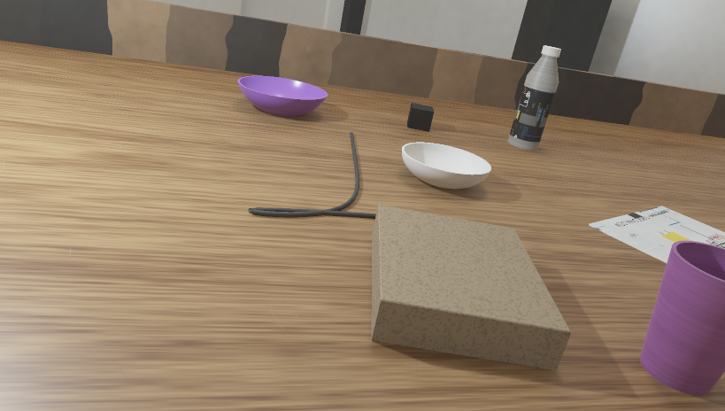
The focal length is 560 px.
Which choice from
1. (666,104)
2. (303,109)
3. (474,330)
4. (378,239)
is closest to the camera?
(474,330)

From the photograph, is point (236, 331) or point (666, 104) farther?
point (666, 104)

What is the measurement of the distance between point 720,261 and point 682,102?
1175mm

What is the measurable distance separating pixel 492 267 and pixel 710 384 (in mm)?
174

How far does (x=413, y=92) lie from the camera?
125.6 centimetres

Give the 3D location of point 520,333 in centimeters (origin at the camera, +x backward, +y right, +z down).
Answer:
(-39.5, 11.1, 9.0)

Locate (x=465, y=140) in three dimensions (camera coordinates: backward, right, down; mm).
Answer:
(-978, 179, -113)

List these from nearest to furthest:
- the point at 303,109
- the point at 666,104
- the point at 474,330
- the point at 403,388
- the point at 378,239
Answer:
the point at 403,388 < the point at 474,330 < the point at 378,239 < the point at 303,109 < the point at 666,104

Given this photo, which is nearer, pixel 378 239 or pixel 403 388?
pixel 403 388

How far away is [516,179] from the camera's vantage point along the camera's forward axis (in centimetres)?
82.3

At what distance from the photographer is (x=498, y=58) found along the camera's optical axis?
1.27m

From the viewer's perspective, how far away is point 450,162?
0.79 meters

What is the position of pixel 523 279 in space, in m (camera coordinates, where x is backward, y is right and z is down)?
(-0.454, 0.130, 0.060)

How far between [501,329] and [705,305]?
13.7 centimetres

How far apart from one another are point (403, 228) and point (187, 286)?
191 millimetres

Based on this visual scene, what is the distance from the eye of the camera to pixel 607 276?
0.57 m

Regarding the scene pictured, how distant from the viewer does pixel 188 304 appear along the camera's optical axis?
40.0 centimetres

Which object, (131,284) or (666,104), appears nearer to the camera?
(131,284)

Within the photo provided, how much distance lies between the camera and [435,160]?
0.79 metres

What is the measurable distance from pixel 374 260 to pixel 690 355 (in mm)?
246

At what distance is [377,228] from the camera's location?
1.666 ft

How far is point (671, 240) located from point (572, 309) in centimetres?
29.3

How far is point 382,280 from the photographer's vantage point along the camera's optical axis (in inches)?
16.20
